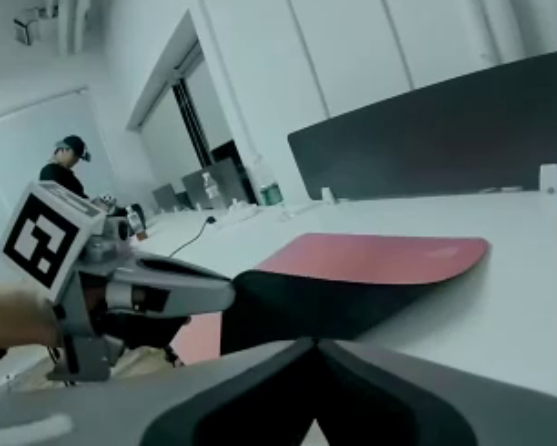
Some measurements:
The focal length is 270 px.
Which is further off, the curled mat at (374, 261) or the spot at (384, 230)? The spot at (384, 230) lies farther out.
Out of the spot at (181, 208) and the spot at (503, 248), which one is the farther away? It would be the spot at (181, 208).
Let me know whether the spot at (430, 175) is farther from the camera than 0.3 metres. True or false? True.
the spot at (514, 44) further from lens than the spot at (104, 82)
True or false? False.
The spot at (508, 2) — depth? Roughly 0.321 metres.
Distance between the spot at (430, 175) and the curled mat at (374, 261) please Approximately 0.275 metres.
